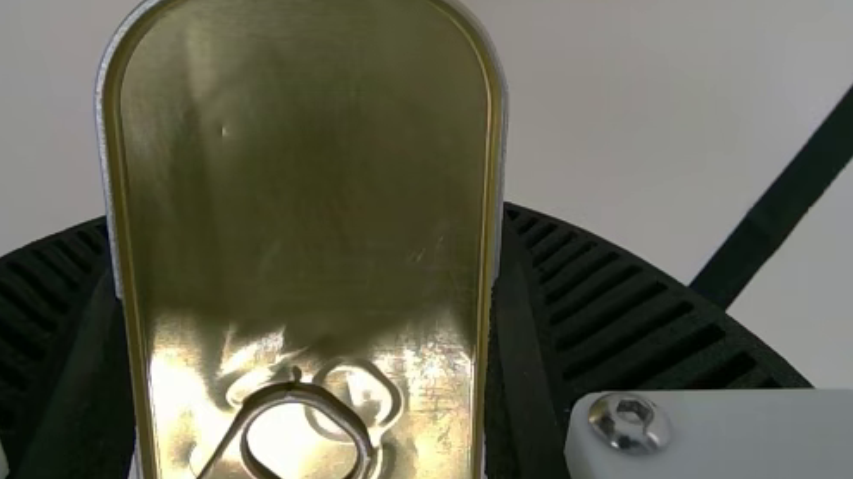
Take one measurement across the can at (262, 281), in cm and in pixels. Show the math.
Physical size ≈ 5.3 cm
Endpoints: (116, 281), (491, 281)
Apparent size = 491 - 116 = 375 px
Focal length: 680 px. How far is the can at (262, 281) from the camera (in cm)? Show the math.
Depth = focal length · physical size / apparent size = 680 · 5.3 / 375 = 9.6 cm
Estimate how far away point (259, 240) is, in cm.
9.5
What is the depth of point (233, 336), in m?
0.10
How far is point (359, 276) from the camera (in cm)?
9.7
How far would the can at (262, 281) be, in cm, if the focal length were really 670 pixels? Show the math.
Depth = focal length · physical size / apparent size = 670 · 5.3 / 375 = 9.5 cm
